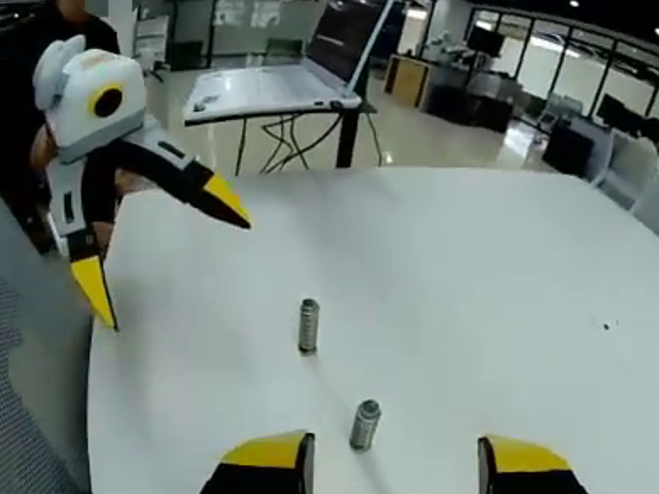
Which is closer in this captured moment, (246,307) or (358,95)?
(246,307)

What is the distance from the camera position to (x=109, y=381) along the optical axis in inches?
10.20

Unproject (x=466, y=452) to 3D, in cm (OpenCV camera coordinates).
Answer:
(10.3, 16.0, 23.1)

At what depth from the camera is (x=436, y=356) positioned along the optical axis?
12.40 inches

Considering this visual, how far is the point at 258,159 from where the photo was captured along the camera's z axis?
238.0 centimetres

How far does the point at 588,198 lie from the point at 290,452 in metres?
1.008

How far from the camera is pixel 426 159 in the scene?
2959mm

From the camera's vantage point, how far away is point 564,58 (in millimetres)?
4232

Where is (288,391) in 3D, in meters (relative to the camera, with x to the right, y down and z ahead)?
(-0.036, 0.116, 0.275)

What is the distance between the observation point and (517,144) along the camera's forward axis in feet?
13.536

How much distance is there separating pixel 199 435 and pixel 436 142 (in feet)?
11.978

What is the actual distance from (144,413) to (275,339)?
0.454 ft

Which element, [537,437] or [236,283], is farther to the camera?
[236,283]

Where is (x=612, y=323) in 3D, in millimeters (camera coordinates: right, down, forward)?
(381, 98, 368)

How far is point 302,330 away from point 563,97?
5655mm

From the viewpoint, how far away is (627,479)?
18.6cm

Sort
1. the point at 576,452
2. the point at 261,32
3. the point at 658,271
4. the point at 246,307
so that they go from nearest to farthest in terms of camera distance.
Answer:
the point at 576,452, the point at 246,307, the point at 658,271, the point at 261,32

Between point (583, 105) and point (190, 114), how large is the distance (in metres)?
5.844

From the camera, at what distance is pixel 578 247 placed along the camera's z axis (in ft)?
1.751

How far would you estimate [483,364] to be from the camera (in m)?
0.309

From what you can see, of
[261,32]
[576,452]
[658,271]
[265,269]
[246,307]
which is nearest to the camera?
[576,452]

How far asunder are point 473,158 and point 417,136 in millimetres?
661
